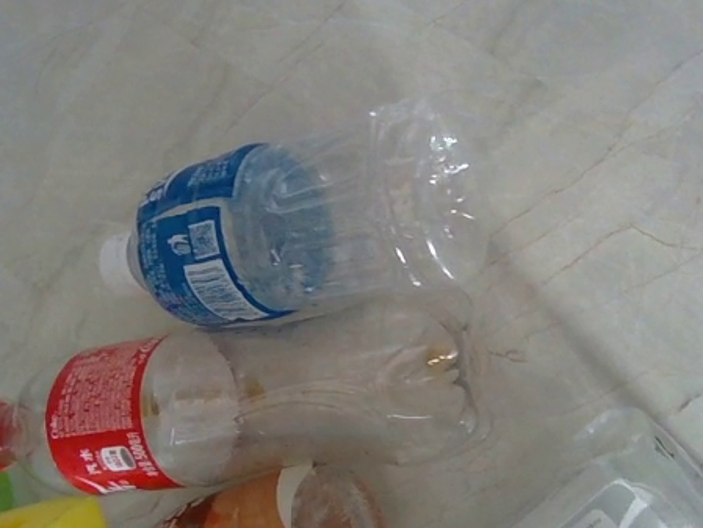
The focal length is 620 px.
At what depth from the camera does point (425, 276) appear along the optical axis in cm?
18.7

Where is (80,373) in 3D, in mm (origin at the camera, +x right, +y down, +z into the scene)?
(-105, 43, 246)

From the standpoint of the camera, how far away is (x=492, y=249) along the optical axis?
238 millimetres

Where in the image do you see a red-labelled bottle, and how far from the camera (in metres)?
[221,414], 0.228 metres

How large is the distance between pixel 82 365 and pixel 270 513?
99 millimetres

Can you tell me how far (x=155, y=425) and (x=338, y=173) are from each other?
0.373ft

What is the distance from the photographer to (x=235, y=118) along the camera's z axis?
0.284 metres

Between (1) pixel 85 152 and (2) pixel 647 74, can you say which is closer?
(2) pixel 647 74

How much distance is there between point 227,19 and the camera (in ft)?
0.941

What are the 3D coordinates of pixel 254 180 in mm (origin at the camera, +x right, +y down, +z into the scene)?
(-32, -28, 213)

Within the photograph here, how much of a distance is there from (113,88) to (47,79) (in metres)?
0.042

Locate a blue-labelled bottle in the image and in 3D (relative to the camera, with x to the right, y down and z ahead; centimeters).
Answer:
(284, 237), at (-2.1, -0.8, 20.0)

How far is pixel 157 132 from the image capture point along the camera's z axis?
0.985 feet

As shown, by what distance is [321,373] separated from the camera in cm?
22.3

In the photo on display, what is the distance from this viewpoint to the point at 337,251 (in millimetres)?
193

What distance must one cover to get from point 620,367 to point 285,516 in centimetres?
13.1

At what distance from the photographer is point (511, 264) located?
0.235m

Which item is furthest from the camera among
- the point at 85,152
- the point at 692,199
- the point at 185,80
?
the point at 85,152

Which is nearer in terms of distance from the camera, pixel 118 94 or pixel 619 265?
pixel 619 265
